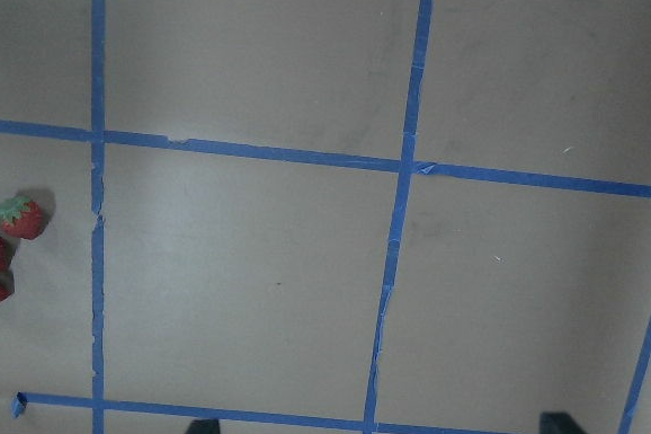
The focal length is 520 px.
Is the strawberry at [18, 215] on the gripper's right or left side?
left

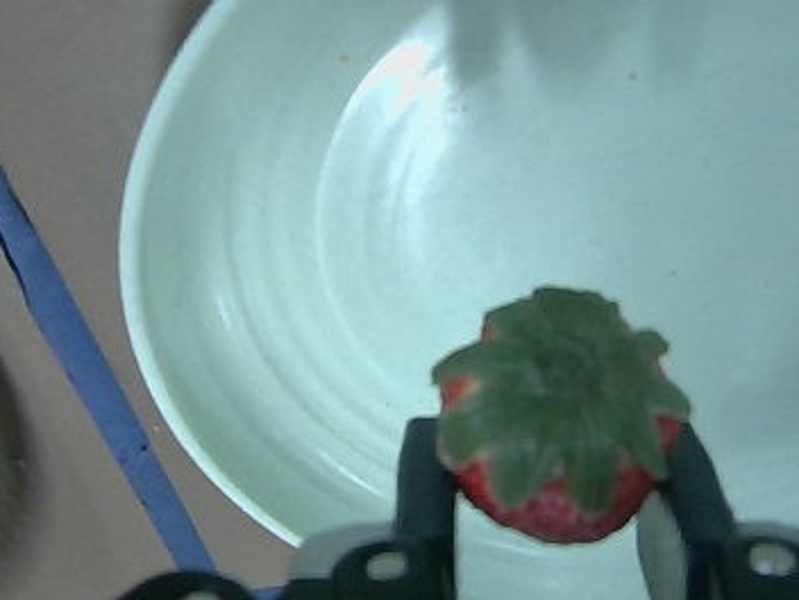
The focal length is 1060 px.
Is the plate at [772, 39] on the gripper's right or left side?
right

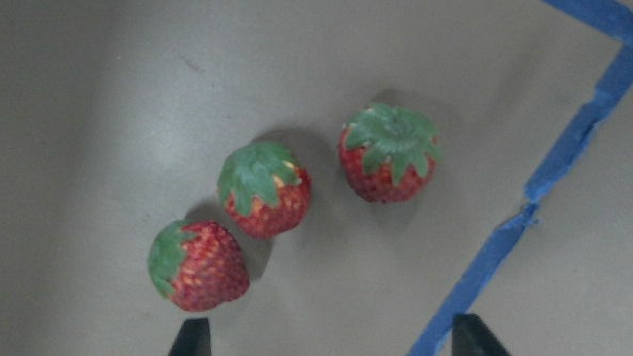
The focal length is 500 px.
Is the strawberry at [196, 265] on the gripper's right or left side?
left

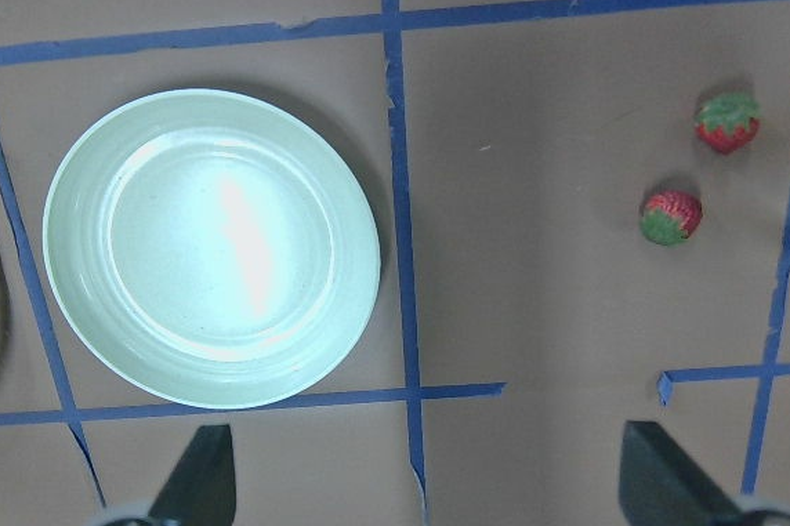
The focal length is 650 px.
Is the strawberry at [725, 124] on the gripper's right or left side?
right

